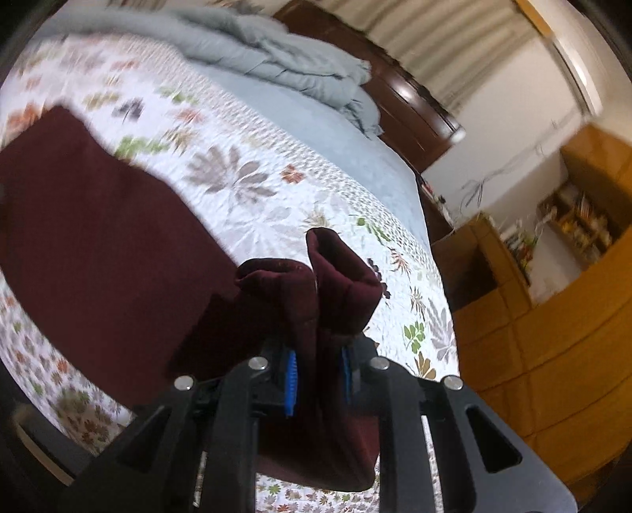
Could you work out the distance between the point at 232,214 and the dark wooden headboard located at 415,106 (centimetres)? Round it.
~187 centimetres
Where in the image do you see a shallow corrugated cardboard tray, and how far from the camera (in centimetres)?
not in view
Looking at this photo, what's the depth of the rumpled grey duvet located at 284,63 (centimetres)? Round it.
~83 centimetres
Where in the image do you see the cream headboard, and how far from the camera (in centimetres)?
can't see any cream headboard
